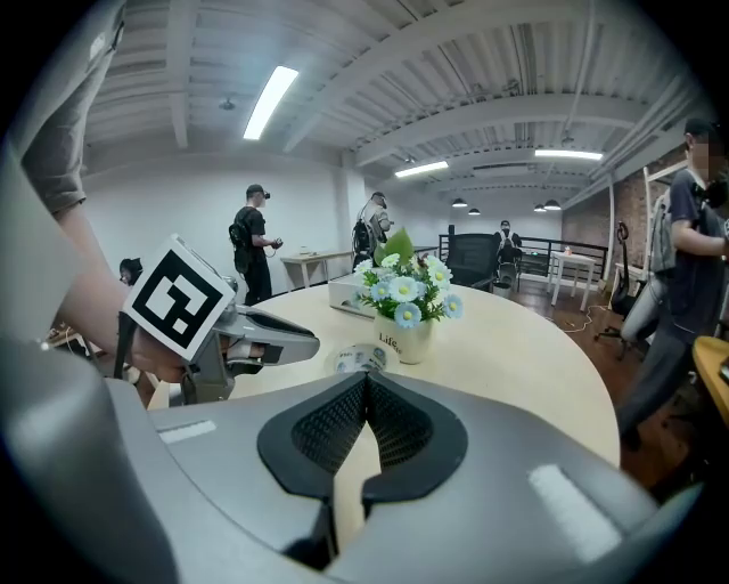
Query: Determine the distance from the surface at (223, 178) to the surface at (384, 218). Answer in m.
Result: 2.623 meters
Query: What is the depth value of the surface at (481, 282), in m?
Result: 1.089 meters
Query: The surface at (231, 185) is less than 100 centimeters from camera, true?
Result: Nope
